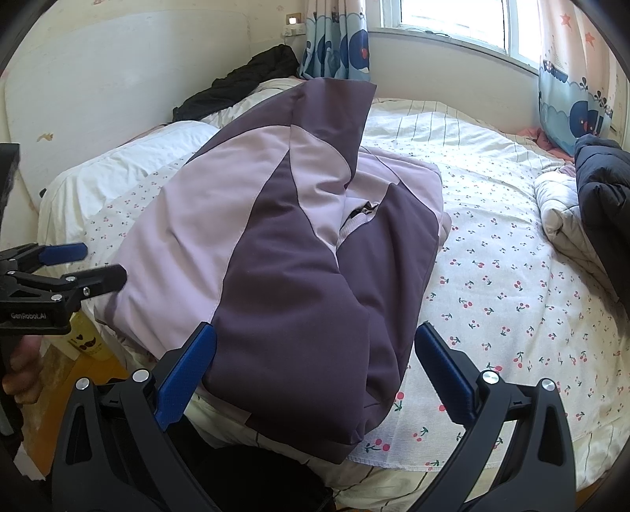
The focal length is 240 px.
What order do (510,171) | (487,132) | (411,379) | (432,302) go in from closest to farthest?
(411,379) → (432,302) → (510,171) → (487,132)

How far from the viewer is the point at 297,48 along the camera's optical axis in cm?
101.5

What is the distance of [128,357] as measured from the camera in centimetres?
23.0

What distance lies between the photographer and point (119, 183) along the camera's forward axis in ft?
1.444

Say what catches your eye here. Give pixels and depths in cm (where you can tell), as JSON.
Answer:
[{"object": "bed", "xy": [512, 275], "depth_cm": 28.0}, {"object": "blown-out window", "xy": [452, 19]}]

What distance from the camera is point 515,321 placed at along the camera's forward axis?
0.223 m

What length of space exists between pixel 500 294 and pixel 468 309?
67 mm

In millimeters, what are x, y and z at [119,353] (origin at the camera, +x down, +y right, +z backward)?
(139, -279, -245)

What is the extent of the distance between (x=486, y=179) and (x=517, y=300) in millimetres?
392

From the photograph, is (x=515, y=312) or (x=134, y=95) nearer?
(x=515, y=312)

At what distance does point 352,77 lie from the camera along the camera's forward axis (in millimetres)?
987

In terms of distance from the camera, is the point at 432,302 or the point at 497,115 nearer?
the point at 432,302

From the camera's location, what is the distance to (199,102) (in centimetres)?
83.1

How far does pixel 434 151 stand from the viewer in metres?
0.614

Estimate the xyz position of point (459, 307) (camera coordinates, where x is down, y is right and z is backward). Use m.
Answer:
(0.061, 0.179, -0.255)

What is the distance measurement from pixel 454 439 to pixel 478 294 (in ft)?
0.620

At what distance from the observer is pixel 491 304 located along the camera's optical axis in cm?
25.0

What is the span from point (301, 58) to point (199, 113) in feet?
2.302
